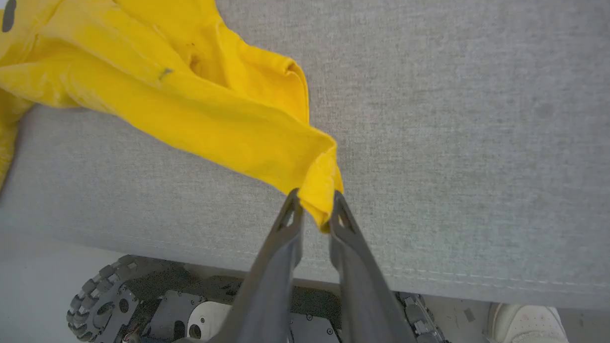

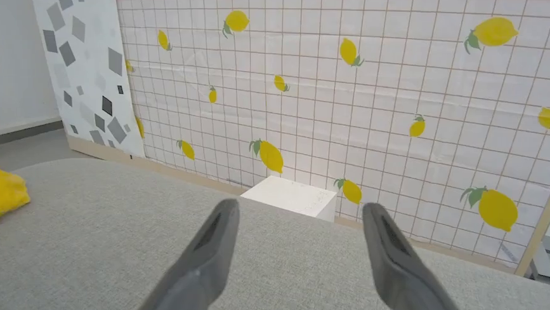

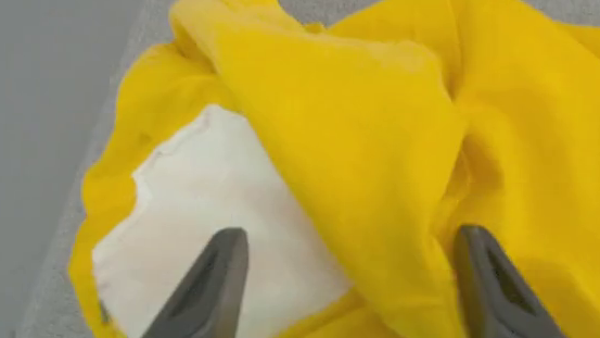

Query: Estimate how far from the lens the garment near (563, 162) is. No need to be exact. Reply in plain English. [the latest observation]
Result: The camera is 12 cm from the garment near (563, 162).
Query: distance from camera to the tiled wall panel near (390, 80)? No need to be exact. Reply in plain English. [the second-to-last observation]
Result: Maybe 70 cm.
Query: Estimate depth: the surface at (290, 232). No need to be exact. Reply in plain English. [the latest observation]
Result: Roughly 12 cm.
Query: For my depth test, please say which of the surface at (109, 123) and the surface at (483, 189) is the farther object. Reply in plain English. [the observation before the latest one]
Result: The surface at (109, 123) is more distant.
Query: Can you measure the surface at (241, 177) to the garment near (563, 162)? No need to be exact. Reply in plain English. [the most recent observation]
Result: The distance is about 8 cm.
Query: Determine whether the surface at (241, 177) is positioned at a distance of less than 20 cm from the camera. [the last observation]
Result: Yes
